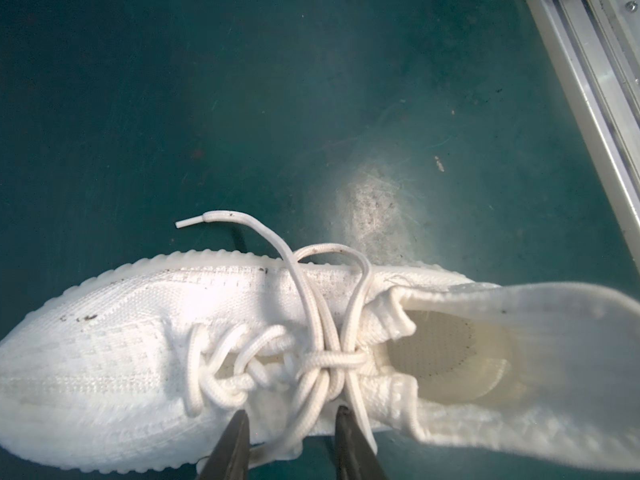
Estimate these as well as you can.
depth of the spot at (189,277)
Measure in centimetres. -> 11.3 cm
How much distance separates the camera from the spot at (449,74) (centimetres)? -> 22.9 cm
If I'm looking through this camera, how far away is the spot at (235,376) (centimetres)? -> 10.5 cm
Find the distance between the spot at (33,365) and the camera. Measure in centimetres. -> 9.4 cm
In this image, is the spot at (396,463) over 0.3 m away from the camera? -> no
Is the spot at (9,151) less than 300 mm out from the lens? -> yes
